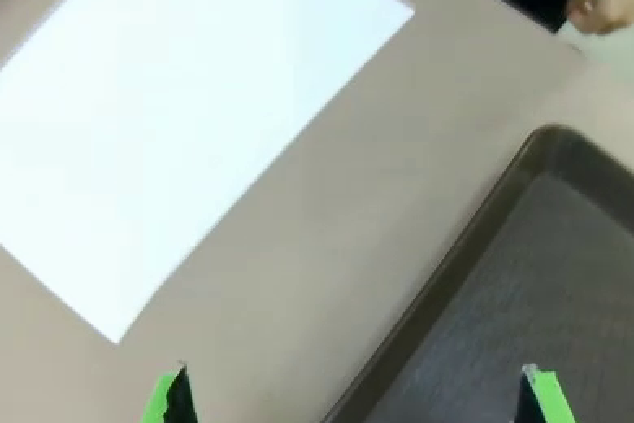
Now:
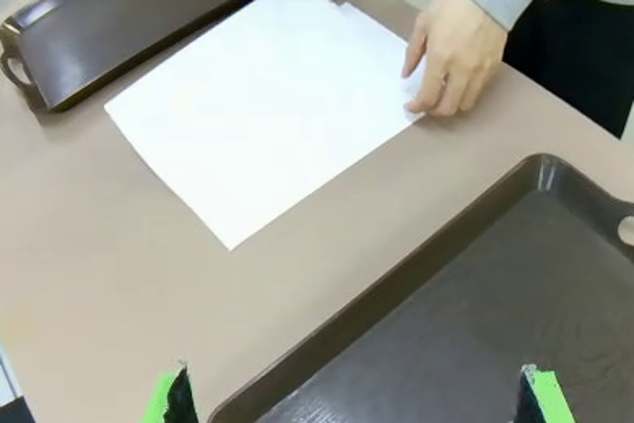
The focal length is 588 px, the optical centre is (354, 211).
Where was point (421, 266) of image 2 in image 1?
[414, 326]
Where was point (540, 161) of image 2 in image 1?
[554, 136]
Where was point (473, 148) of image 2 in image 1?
[443, 114]
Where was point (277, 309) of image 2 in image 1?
[213, 417]
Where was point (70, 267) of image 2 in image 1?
out of view
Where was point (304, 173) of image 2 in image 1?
[202, 184]
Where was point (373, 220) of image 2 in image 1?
[321, 251]
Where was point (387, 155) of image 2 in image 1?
[321, 138]
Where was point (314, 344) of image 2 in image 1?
out of view
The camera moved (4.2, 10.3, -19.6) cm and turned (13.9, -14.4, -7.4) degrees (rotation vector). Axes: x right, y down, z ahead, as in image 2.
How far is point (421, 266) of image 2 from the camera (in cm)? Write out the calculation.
Match in image 1: (414, 326)
Lens distortion: small
With the camera's turn undone = (414, 326) rotated by (-13.9, 14.4, 7.4) degrees = (555, 516)
Disparity in y = 516 − 266 = 250 px
Pixels from centre = 516 − 211 = 305 px
Depth = (focal length × move down − pixels from centre × move ahead) ÷ disparity = (588 × 10.3 − 305 × (-19.6)) ÷ 250 = (6056.4 − (-5978)) ÷ 250 = 12034.4 ÷ 250 = 48.1 cm
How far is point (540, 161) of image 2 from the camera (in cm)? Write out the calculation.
Match in image 1: (554, 136)
Lens distortion: too large to triangulate
Depth by eye ≈ 51.4 cm
